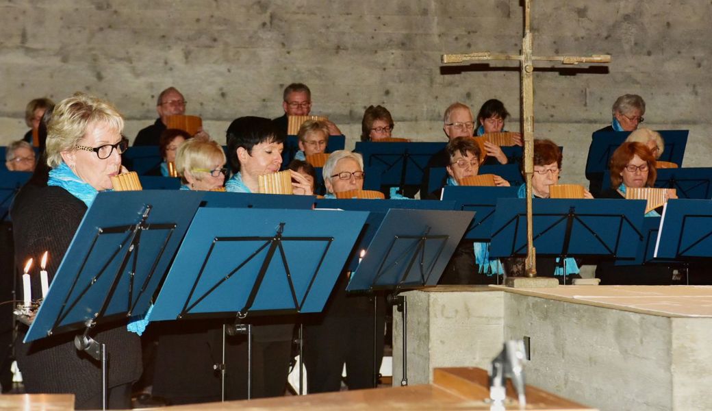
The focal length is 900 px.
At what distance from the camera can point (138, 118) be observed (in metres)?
9.38

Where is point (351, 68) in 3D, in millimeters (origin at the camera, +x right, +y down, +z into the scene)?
(-49, -1505, 9820)

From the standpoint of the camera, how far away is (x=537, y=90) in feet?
33.3

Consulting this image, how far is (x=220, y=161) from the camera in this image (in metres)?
5.05

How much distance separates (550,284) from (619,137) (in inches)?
152

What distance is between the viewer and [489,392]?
1823 millimetres

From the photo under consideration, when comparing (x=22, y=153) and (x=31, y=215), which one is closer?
(x=31, y=215)

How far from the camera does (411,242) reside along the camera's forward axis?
4168 millimetres

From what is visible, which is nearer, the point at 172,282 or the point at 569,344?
the point at 172,282

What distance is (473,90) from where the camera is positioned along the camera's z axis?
10.0 m

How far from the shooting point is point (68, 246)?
9.24 ft

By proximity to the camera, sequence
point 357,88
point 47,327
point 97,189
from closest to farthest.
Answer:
point 47,327
point 97,189
point 357,88

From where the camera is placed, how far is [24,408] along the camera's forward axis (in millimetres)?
1690

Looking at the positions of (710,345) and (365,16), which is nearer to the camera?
(710,345)

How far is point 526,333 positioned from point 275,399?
7.97 feet

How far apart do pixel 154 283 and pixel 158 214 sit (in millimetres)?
319

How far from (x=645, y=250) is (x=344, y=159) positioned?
2.08m

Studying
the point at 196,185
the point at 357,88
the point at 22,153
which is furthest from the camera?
the point at 357,88

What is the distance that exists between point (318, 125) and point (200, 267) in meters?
4.29

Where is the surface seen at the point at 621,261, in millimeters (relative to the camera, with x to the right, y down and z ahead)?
(1799, 378, 6074)

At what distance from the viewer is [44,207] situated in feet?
9.30

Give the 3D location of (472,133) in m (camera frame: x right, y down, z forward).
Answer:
(1.04, -0.65, 8.01)

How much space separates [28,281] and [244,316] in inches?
37.3
